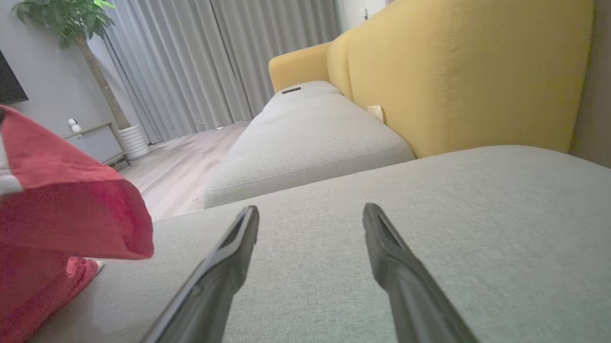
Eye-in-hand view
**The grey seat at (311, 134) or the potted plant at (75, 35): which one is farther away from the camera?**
the potted plant

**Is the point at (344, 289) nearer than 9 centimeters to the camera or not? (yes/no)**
no

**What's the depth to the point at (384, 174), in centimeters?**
41.2 centimeters

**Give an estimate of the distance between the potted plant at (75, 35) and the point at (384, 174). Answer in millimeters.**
3733 millimeters

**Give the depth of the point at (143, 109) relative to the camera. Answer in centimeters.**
374.1 centimeters

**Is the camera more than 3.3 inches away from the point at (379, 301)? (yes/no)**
yes

